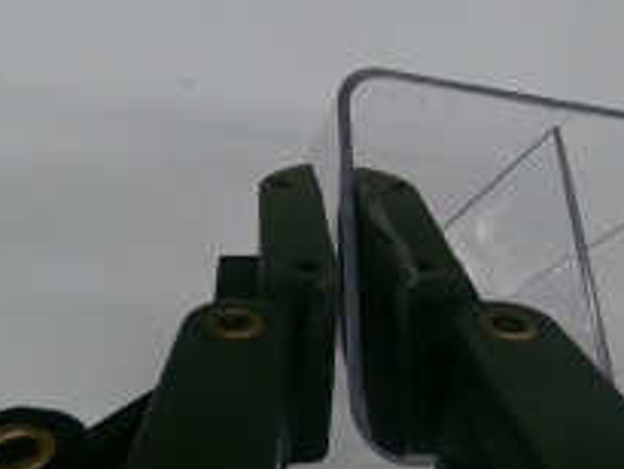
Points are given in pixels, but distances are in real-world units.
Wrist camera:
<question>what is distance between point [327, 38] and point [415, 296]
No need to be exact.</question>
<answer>They're about 18 centimetres apart.</answer>
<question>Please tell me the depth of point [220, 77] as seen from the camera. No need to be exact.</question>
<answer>Close to 22 centimetres.</answer>
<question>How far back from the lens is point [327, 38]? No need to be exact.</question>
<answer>24 centimetres.</answer>
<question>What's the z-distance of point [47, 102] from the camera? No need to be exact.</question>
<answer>Estimated at 20 centimetres.</answer>
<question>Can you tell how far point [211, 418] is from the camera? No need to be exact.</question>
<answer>Roughly 6 centimetres.</answer>
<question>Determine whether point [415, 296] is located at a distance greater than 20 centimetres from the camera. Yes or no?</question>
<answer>No.</answer>
